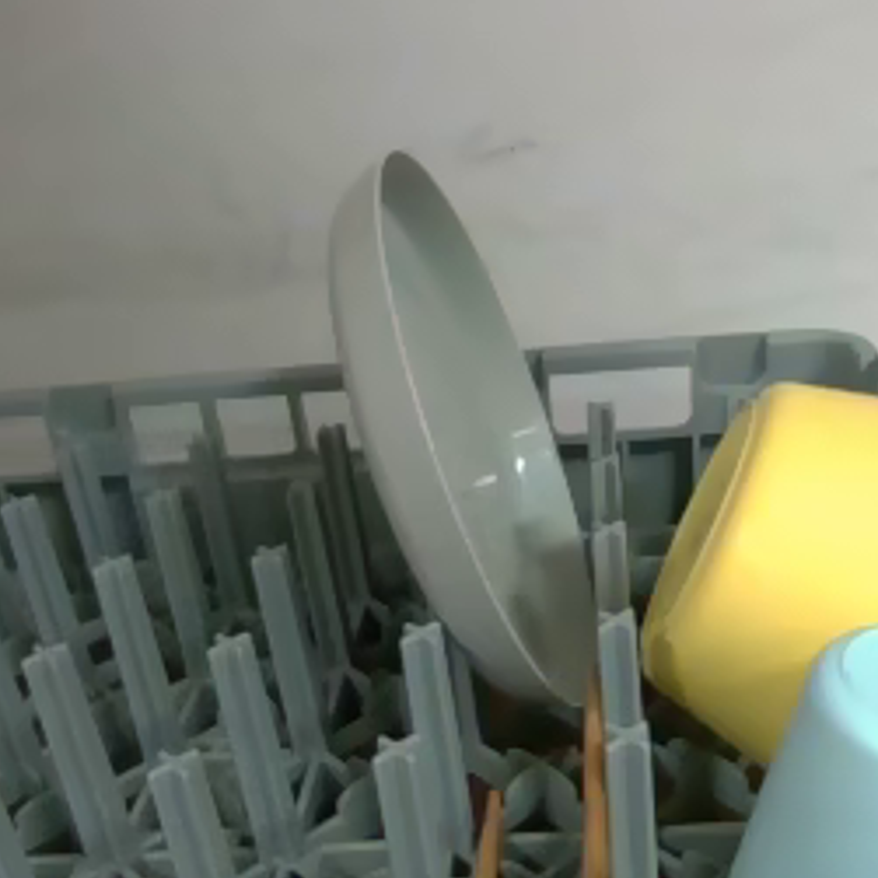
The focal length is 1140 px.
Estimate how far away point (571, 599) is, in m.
0.432
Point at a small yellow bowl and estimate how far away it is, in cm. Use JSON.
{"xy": [799, 536], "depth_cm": 29.3}
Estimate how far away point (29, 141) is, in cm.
54.8
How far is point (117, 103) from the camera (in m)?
0.538
